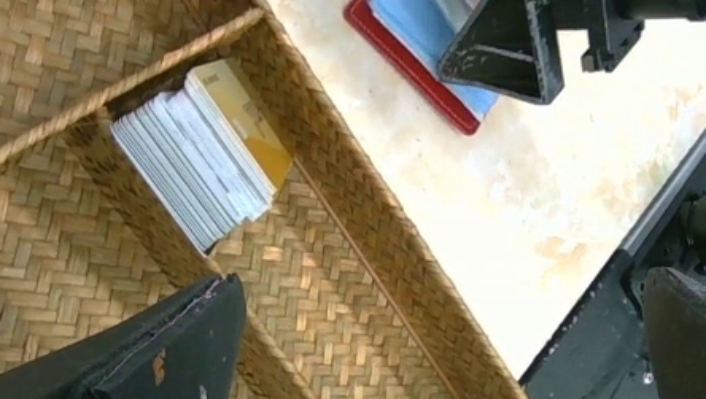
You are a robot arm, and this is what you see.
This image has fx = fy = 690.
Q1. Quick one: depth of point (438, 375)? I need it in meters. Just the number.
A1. 0.381

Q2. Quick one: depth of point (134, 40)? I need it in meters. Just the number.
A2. 0.322

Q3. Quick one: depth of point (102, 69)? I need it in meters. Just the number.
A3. 0.314

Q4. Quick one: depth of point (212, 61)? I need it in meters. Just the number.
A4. 0.310

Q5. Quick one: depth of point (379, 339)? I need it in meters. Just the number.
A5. 0.367

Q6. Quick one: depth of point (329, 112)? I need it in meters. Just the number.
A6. 0.301

